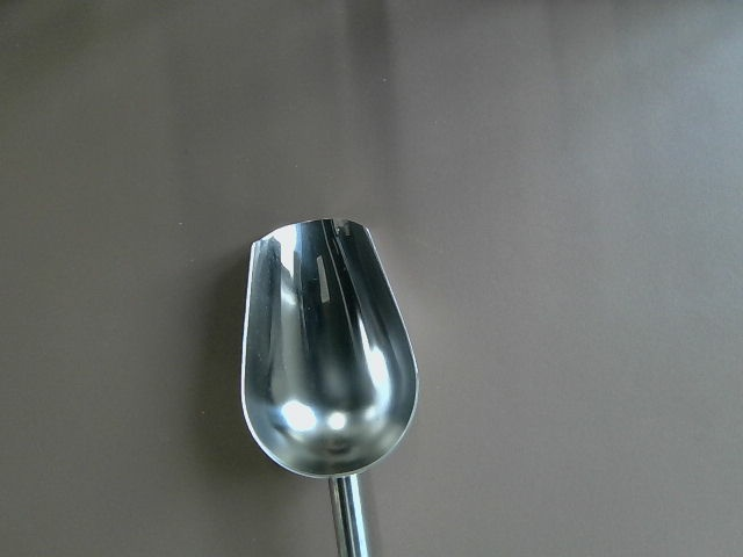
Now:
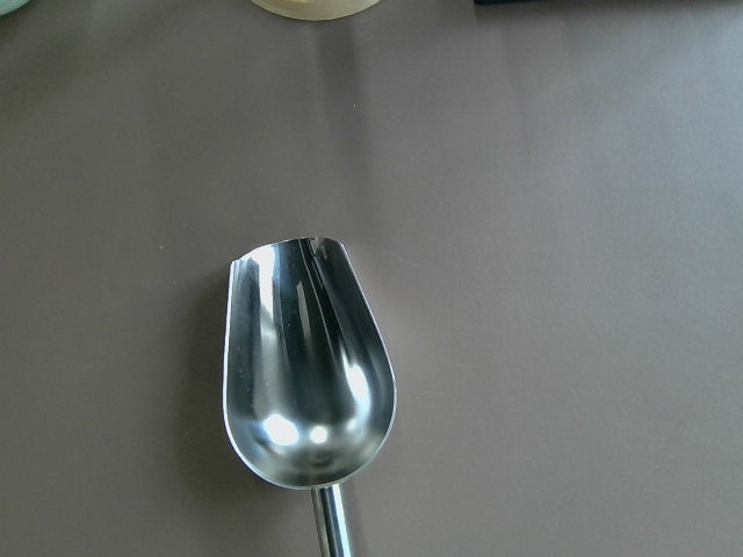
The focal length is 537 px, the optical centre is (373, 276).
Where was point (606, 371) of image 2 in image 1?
[635, 369]
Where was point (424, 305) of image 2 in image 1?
[449, 294]
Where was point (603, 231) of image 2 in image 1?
[641, 223]
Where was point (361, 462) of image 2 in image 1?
[380, 452]
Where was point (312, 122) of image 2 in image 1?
[339, 96]
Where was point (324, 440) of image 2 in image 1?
[342, 426]
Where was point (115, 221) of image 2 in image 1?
[131, 195]
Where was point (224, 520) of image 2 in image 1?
[239, 503]
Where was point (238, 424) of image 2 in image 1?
[256, 409]
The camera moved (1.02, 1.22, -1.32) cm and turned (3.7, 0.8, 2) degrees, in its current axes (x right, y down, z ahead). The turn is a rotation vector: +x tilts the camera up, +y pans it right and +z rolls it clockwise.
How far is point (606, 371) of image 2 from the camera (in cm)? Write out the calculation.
In image 1: (635, 369)
Lens distortion: small
Without the rotation = (635, 369) rotated by (-3.7, -0.8, -2) degrees = (633, 395)
Parallax in x = 633 - 606 = 27 px
Pixels from centre = 633 - 373 = 260 px
Depth = (focal length * move right - pixels from centre * move ahead) / parallax = (537 * 1.02 - 260 * (-1.32)) / 27 = (547.74 - (-343.2)) / 27 = 890.94 / 27 = 33.0 cm
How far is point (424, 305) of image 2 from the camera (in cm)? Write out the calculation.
In image 1: (449, 294)
Lens distortion: small
Without the rotation = (449, 294) rotated by (-3.7, -0.8, -2) degrees = (443, 326)
Parallax in y = 326 - 305 = 21 px
Pixels from centre = 326 - 276 = 50 px
Depth = (focal length * move down - pixels from centre * move ahead) / parallax = (537 * 1.22 - 50 * (-1.32)) / 21 = (655.14 - (-66)) / 21 = 721.14 / 21 = 34.3 cm
